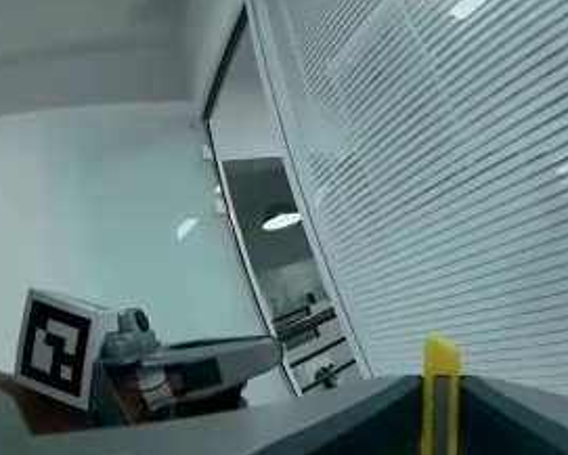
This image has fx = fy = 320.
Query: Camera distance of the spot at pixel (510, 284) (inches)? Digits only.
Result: 18.7
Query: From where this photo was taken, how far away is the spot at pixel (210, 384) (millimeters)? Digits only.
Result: 222
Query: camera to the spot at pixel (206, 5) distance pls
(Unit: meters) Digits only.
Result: 1.882
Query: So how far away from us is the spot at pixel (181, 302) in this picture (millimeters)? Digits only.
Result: 1877
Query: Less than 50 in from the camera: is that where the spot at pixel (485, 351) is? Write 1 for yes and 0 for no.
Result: 1
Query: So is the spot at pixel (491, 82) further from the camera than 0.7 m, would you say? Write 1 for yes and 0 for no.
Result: 0
